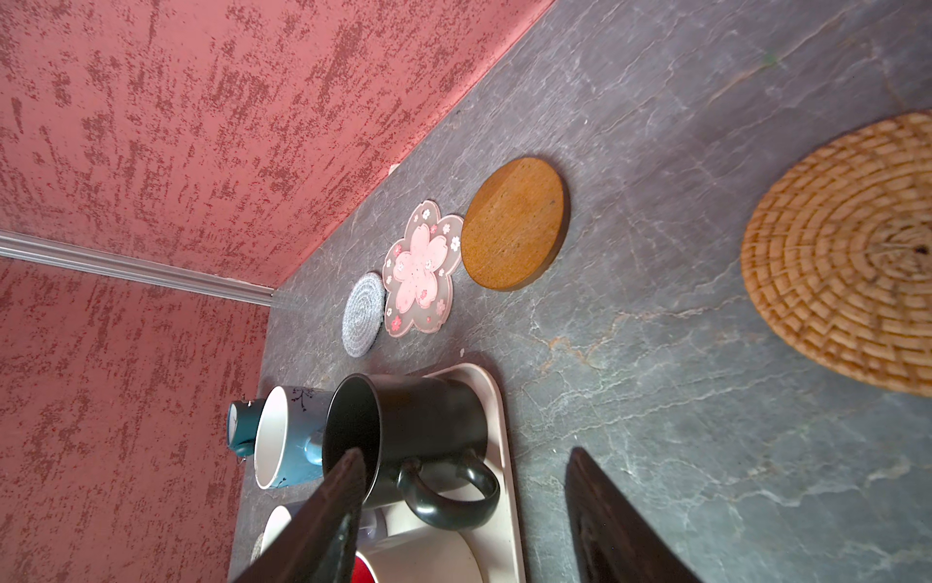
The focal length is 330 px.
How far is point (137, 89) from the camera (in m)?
0.377
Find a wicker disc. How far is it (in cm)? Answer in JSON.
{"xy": [836, 249], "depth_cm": 14.3}
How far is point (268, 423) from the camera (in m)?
0.335
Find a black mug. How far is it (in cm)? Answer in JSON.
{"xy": [415, 426], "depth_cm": 21.2}
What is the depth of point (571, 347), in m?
0.227
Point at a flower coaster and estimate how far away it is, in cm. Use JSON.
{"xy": [422, 258], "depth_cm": 37.6}
